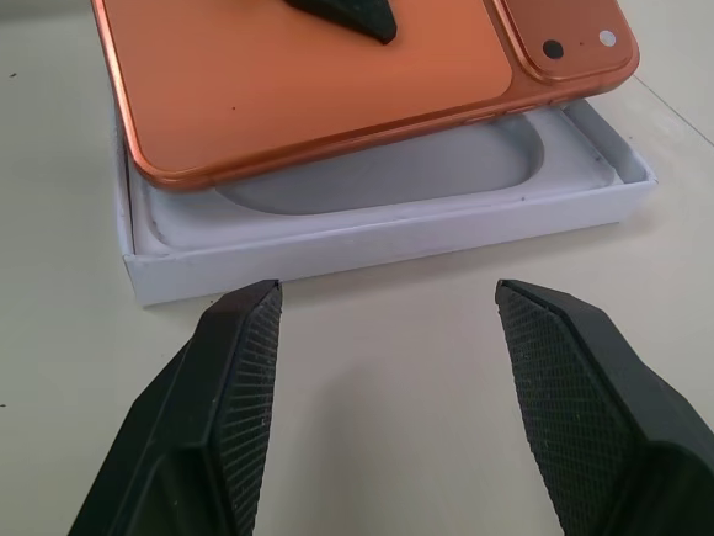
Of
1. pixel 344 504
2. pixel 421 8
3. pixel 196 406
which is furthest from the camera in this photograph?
pixel 421 8

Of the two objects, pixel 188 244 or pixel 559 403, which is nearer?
pixel 559 403

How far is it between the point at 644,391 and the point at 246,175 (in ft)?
0.341

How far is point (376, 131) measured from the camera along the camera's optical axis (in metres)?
0.139

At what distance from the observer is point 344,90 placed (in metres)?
0.138

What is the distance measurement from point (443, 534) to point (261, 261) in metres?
0.083

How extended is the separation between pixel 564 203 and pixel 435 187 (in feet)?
0.149

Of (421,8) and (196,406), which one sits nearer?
(196,406)

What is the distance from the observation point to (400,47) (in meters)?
0.146

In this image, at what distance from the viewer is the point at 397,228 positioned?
0.492 feet

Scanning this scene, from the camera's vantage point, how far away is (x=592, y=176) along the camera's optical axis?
0.626 feet

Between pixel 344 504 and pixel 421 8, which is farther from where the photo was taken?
pixel 421 8

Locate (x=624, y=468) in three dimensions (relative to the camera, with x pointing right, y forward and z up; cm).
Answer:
(3.2, 5.9, -2.4)

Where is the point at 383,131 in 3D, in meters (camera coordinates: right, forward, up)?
(0.008, 0.139, 0.039)

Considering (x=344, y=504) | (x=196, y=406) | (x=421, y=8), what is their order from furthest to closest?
(x=421, y=8) → (x=344, y=504) → (x=196, y=406)

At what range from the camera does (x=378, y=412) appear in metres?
0.127

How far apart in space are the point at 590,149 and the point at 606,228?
3.7cm

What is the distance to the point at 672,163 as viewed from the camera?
0.219 metres

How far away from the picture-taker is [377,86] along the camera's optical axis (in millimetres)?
141

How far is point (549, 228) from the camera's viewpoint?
178mm

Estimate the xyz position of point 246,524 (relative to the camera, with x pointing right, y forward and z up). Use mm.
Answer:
(-16, 70, -37)

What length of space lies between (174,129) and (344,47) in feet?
0.180

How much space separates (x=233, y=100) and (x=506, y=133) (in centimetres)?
12.6
